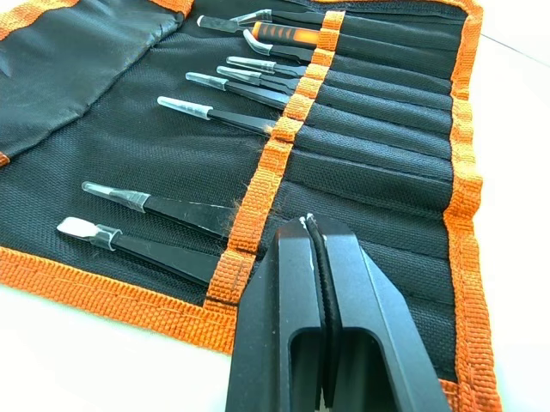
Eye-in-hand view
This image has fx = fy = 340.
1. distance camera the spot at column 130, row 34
16.8 cm
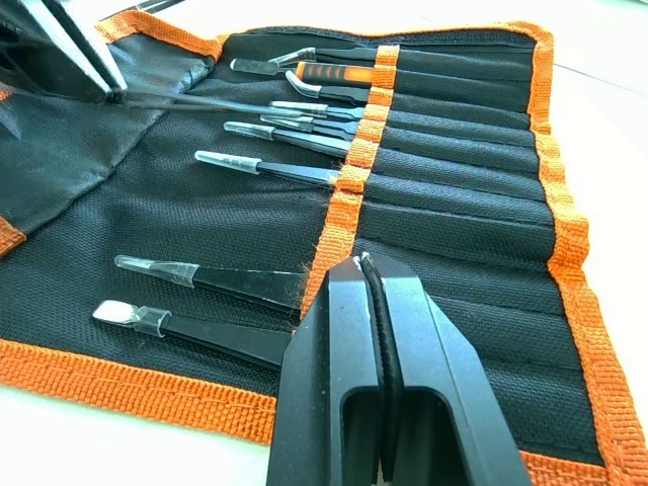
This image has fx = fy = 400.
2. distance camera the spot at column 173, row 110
16.9 cm
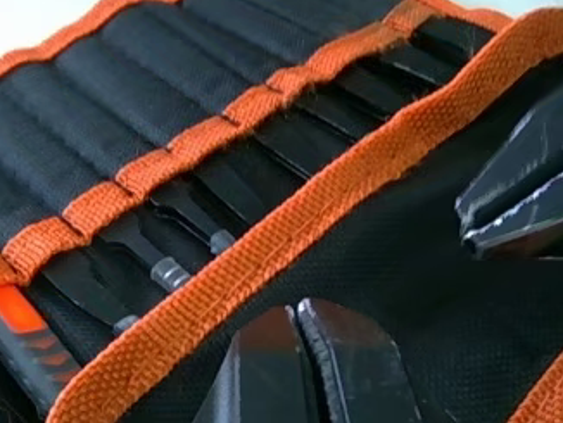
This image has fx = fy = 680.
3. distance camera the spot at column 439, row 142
15.6 cm
